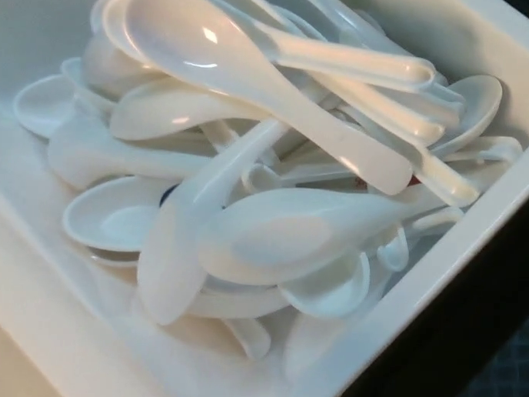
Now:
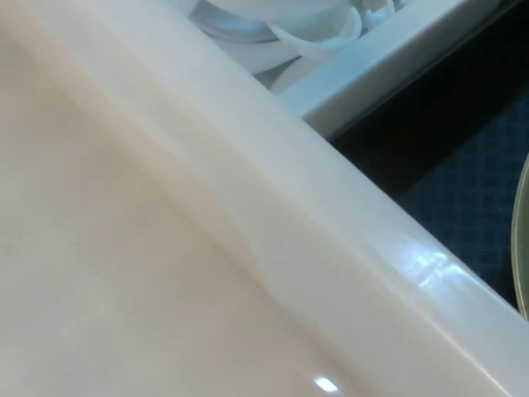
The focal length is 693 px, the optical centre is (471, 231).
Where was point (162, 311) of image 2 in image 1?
out of view
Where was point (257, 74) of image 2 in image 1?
[280, 308]
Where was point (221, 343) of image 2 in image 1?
out of view
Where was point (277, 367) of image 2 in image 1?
out of view
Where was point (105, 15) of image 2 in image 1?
out of view
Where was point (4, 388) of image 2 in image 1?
out of view
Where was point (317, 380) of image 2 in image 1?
out of view
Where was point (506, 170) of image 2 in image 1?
out of view
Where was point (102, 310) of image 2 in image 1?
out of view
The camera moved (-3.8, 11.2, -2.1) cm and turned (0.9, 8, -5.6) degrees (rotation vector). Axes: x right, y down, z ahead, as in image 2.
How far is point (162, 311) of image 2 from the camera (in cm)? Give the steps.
In image 1: out of view, so can't triangulate
Depth by eye ≈ 33.0 cm
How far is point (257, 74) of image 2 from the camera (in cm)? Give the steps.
In image 1: (280, 308)
Lens distortion: small
Without the rotation = (280, 308) rotated by (-0.9, -8, 5.6) degrees = (163, 298)
Parallax in y = 298 − 74 = 224 px
Pixels from centre = 298 − 231 = 67 px
Depth = (focal length × move down − pixels from centre × move ahead) / parallax = (693 × 11.2 − 67 × (-2.1)) / 224 = (7761.6 − (-140.7)) / 224 = 7902.3 / 224 = 35.3 cm
